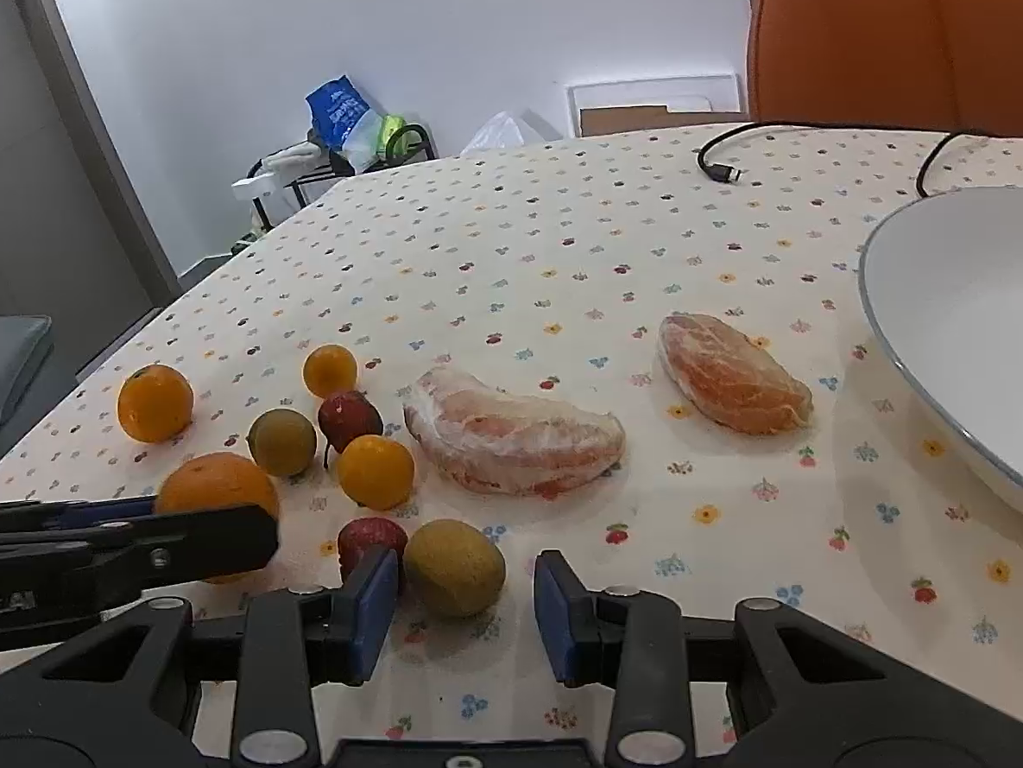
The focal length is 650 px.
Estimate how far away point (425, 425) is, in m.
0.217
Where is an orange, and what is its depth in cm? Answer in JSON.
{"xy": [154, 396], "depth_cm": 28.0}
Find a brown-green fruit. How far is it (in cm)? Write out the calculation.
Location: (457, 571)
Opposite edges: (416, 531), (490, 605)
Span in pixels = √((490 − 416)² + (605 − 531)²) = 105 px
True span ≈ 2.7 cm
Distance from the camera = focal length × true span ÷ span in pixels = 650 × 2.7 ÷ 105 = 16.7 cm
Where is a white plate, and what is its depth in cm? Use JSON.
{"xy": [999, 298], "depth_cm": 18.6}
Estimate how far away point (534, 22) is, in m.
1.493
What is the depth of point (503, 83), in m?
1.649
